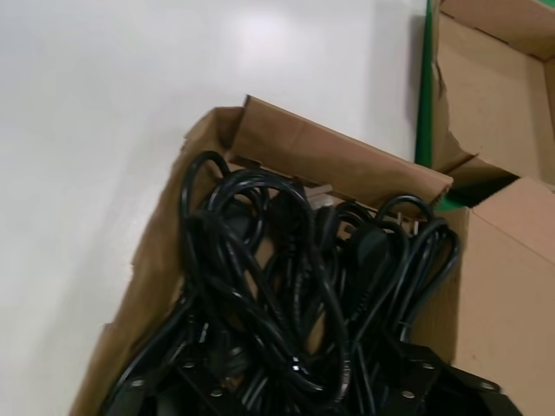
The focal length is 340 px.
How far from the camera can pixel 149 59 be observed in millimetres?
297

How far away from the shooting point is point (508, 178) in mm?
289

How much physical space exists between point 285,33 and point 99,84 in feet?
0.614

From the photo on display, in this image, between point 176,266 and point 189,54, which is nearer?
point 176,266

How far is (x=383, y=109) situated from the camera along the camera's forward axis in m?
0.347

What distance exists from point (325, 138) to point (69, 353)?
0.225 meters

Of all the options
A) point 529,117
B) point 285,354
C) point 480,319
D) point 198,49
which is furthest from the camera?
point 529,117

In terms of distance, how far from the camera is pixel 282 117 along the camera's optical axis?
9.43 inches

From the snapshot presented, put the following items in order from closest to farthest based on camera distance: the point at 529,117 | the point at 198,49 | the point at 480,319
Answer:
the point at 480,319 → the point at 198,49 → the point at 529,117

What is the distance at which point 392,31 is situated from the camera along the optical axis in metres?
0.389

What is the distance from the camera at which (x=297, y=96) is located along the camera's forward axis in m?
0.325

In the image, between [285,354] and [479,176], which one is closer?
[285,354]

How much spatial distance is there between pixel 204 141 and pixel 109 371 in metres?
0.153

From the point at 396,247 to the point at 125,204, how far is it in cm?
20.2

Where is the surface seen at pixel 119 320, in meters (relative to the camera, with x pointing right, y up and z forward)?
(-0.088, -0.061, 0.186)

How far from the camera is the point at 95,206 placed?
0.812ft

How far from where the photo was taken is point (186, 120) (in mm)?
288

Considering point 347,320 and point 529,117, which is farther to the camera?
point 529,117

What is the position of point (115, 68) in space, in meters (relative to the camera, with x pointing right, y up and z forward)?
(-0.139, 0.121, 0.287)

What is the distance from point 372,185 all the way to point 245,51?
178mm

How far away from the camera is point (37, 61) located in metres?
0.271

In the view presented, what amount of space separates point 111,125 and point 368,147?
0.663 feet

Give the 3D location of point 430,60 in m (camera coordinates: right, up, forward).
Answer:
(0.149, 0.147, 0.331)
